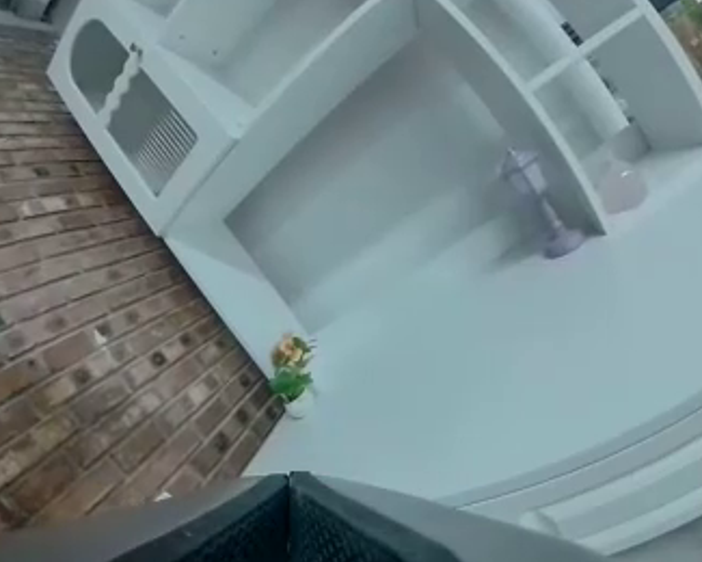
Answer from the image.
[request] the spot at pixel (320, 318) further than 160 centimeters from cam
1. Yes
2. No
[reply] 2
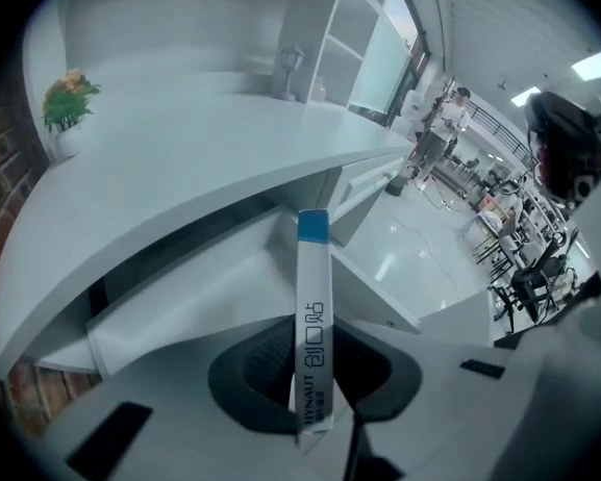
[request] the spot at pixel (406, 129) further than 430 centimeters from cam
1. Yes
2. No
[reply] 2
